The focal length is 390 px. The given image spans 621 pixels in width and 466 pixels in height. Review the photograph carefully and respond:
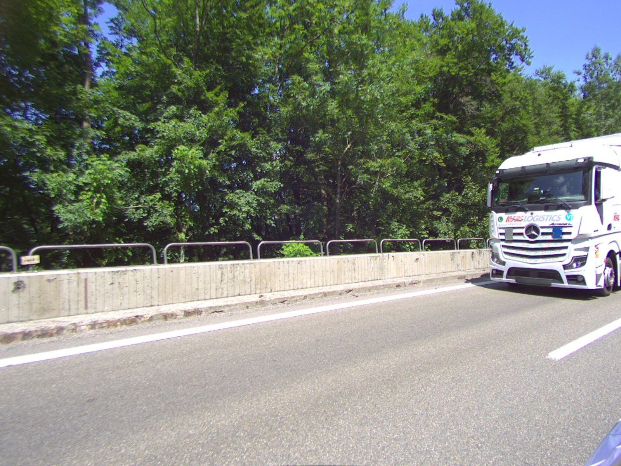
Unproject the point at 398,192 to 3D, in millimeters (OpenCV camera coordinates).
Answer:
(5202, -2288, 22702)

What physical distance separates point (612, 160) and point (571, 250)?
8.02 ft

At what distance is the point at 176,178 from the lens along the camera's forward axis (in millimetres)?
11768

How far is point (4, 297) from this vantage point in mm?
5805

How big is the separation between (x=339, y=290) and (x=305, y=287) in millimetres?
842

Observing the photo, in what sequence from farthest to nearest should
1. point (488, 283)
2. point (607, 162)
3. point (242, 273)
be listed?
1. point (488, 283)
2. point (607, 162)
3. point (242, 273)

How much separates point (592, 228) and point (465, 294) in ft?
10.1

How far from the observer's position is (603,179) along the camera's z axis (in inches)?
331

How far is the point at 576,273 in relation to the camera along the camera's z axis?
28.1 ft

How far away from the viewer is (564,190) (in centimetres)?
1062

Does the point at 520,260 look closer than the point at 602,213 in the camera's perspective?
No

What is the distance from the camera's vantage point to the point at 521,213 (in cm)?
951

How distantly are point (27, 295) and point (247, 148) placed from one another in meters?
9.99

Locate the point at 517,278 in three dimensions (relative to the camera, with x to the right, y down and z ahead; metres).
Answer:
(5.25, 1.12, 9.64)

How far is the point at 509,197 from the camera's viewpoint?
32.5 feet

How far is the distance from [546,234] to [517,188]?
2.37 metres

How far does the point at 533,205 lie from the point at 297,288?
6110 mm

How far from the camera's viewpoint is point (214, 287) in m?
7.83

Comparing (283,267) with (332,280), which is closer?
(283,267)

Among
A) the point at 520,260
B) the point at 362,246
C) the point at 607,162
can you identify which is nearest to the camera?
the point at 607,162

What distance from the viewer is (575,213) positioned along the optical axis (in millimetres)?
8578

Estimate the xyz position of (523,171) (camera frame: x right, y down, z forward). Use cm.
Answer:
(540, -151, 958)

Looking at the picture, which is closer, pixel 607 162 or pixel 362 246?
pixel 607 162
